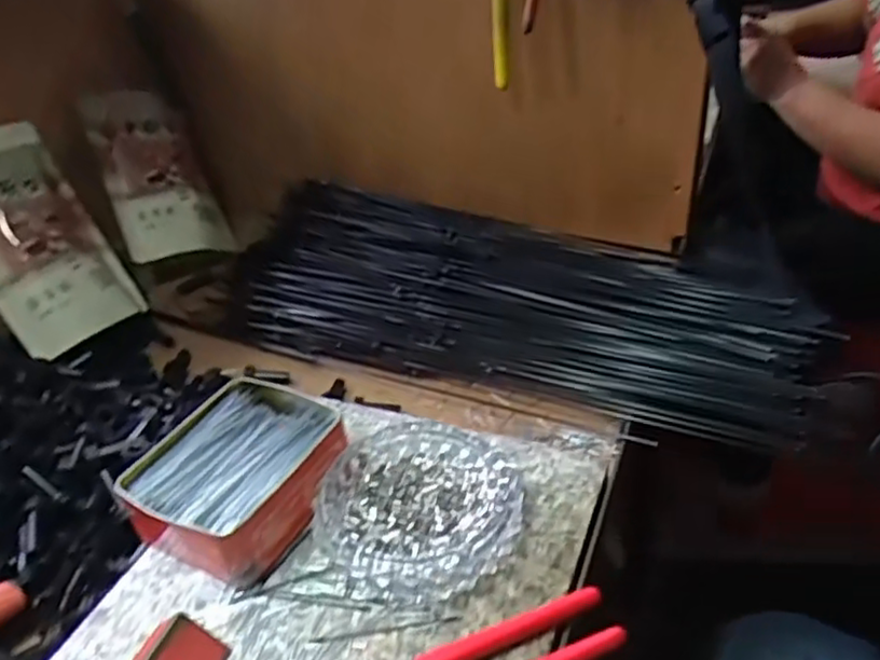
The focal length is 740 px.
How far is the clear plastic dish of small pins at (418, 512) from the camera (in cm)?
45.4
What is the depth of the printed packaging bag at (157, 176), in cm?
79.2
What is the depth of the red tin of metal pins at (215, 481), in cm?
47.6
